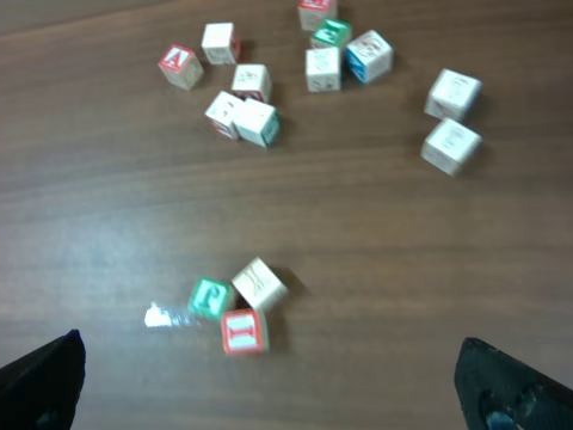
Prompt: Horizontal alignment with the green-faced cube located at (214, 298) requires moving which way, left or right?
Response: left

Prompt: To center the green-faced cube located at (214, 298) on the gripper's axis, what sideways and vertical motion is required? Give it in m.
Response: 0.046 to the left / 0.121 down

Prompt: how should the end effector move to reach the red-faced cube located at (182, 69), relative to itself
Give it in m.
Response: 0.095 to the left / 0.040 up / 0.361 forward

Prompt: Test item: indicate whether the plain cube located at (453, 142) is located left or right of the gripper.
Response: right

